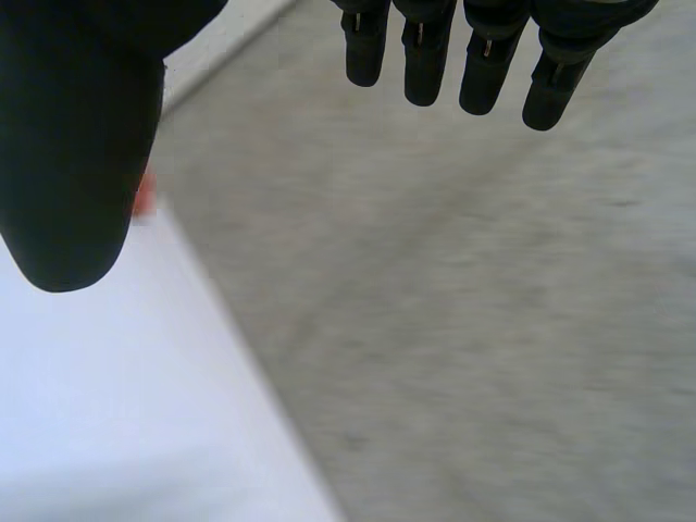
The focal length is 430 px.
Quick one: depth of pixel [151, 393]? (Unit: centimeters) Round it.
41
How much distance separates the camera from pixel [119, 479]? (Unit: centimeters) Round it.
31
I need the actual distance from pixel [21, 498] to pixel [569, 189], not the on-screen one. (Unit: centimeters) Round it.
68
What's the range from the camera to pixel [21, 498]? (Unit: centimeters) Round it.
25
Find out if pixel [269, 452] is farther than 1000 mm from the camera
no
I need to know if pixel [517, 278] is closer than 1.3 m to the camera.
yes
